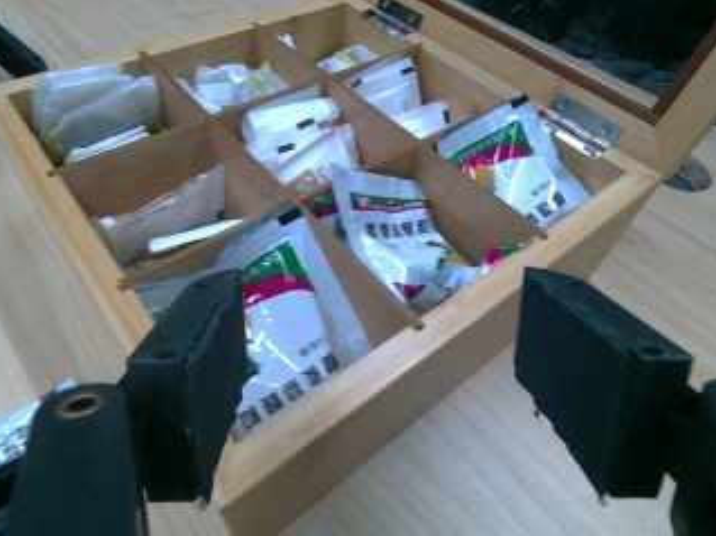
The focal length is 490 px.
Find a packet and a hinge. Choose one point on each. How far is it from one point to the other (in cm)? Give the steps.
Packet: pixel (187, 207), depth ≈ 23.0 cm
Hinge: pixel (577, 126), depth ≈ 24.3 cm
Offset across the image ≈ 19.6 cm
Depth offset = 24.3 - 23.0 = 1.3 cm
Distance = sqrt(offset across the image^2 + depth offset^2) = sqrt(19.6^2 + 1.3^2) = 19.6 cm
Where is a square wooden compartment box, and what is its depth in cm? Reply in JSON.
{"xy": [485, 66], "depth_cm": 27.1}
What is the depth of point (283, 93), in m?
0.243
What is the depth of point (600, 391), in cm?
7.4
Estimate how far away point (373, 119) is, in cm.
24.0
